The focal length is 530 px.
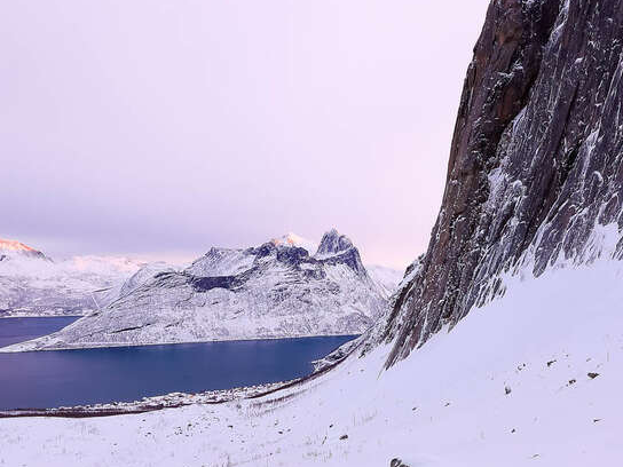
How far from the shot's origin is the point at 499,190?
30429mm

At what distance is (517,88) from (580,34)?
15.3ft

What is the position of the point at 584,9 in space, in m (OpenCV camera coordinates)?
(14.39, -11.59, 28.61)

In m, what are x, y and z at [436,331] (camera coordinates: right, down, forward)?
(7.14, 5.65, 29.47)

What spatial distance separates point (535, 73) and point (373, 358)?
828 inches

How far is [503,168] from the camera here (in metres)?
31.1

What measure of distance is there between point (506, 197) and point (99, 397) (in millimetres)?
62836

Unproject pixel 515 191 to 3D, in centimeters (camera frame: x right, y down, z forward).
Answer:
(1113, -214, 2877)

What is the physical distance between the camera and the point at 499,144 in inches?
1282

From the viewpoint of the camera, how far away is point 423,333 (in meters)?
31.1

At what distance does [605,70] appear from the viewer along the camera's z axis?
85.8ft

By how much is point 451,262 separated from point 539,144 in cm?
820

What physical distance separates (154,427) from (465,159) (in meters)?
23.7

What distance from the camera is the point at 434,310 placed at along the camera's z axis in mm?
31778

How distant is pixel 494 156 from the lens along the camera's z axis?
32673 millimetres

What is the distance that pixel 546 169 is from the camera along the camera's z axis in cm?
2702

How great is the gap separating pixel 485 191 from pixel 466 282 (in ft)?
19.7

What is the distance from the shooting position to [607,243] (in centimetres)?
2072
